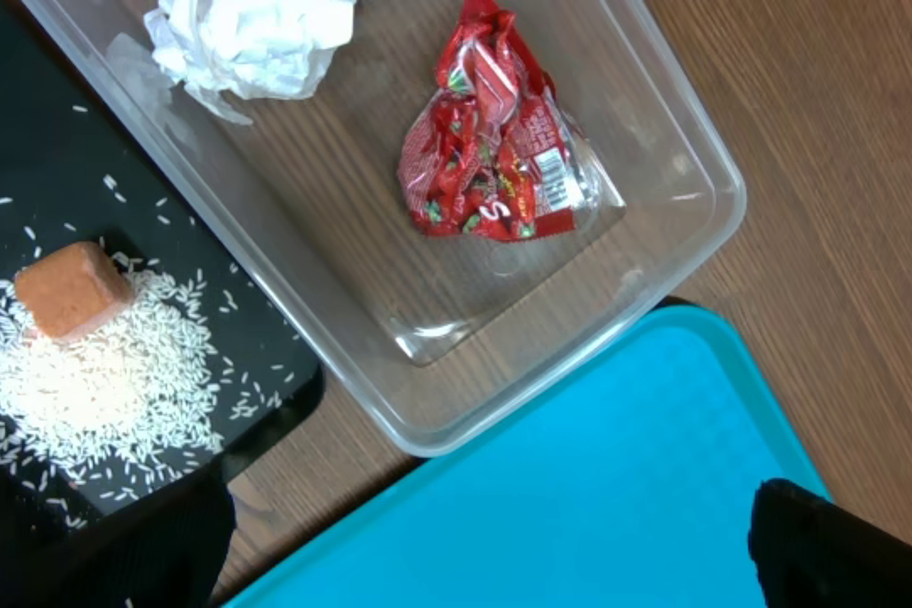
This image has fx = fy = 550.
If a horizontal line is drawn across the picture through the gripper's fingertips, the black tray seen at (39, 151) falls above it.
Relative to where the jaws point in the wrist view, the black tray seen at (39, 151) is 2 cm up.
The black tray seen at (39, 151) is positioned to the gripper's left.
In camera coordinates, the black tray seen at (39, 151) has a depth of 27 cm.
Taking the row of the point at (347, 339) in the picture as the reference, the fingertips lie below it.
